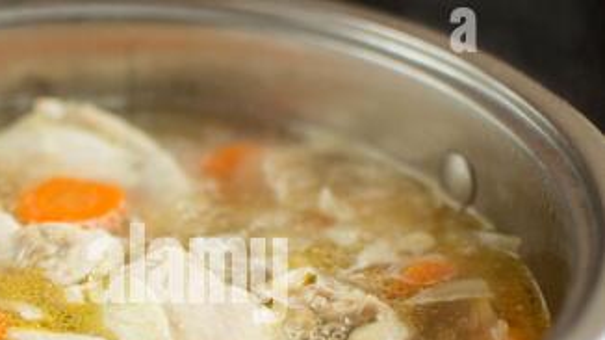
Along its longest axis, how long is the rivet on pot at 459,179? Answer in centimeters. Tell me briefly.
It comes to about 1.6 centimetres.

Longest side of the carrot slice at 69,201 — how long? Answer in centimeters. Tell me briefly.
About 3.1 centimetres, I think.

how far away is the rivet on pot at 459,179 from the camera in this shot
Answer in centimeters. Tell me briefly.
48.5 centimetres, roughly.

